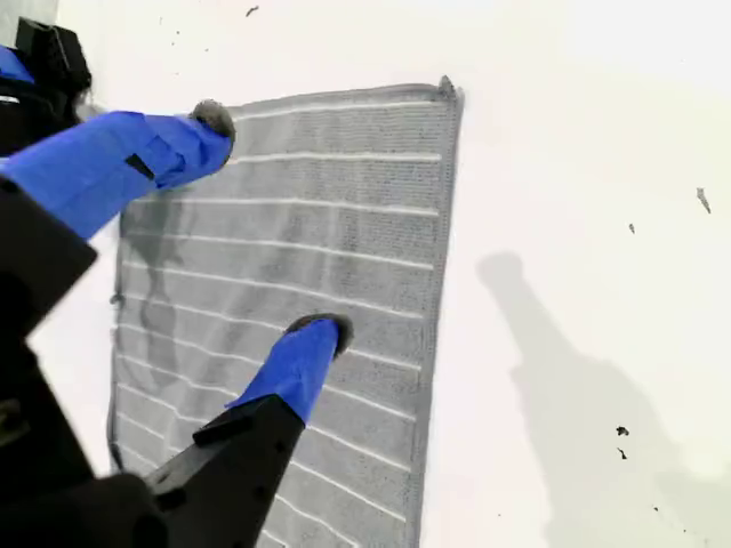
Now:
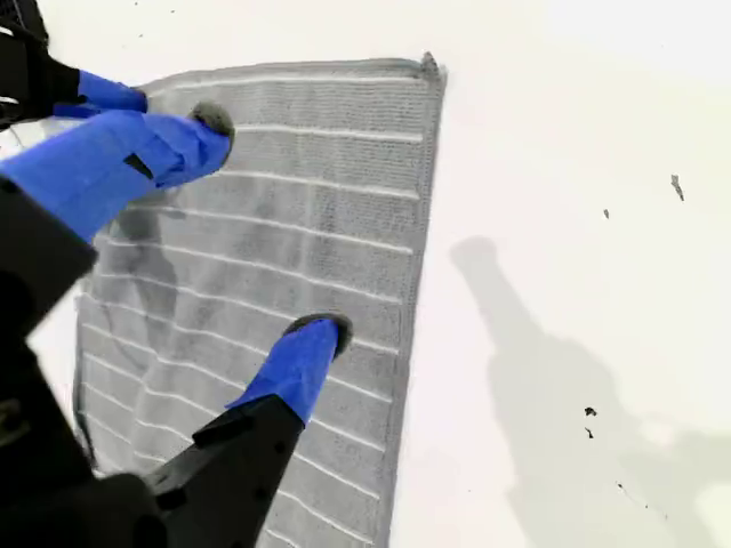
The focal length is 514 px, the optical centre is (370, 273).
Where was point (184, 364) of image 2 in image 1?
[214, 389]
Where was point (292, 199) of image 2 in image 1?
[317, 222]
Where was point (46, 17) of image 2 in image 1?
[90, 65]
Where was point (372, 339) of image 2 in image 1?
[395, 355]
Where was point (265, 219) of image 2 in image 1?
[291, 243]
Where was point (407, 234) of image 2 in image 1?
[427, 251]
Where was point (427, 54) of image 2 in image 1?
[444, 77]
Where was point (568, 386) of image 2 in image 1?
[595, 399]
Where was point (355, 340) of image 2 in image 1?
[379, 359]
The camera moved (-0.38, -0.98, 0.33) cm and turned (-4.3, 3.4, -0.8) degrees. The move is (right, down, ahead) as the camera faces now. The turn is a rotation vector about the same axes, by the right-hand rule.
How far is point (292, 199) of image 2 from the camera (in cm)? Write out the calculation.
Match in image 1: (317, 222)
Lens distortion: small
Without the rotation = (317, 222) rotated by (4.3, -3.4, 0.8) degrees = (286, 181)
Parallax in y = 181 - 199 = -18 px
Pixels from centre = 181 - 273 = -92 px
Depth = (focal length × move down - pixels from centre × move ahead) / parallax = (514 × (-0.98) - (-92) × 0.33) / (-18) = (-503.72 - (-30.36)) / (-18) = -473.36 / (-18) = 26.3 cm
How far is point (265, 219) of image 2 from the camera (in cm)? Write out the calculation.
Match in image 1: (291, 243)
Lens distortion: small
Without the rotation = (291, 243) rotated by (4.3, -3.4, 0.8) degrees = (259, 202)
Parallax in y = 202 - 219 = -17 px
Pixels from centre = 202 - 273 = -71 px
Depth = (focal length × move down - pixels from centre × move ahead) / parallax = (514 × (-0.98) - (-71) × 0.33) / (-17) = (-503.72 - (-23.43)) / (-17) = -480.29 / (-17) = 28.3 cm
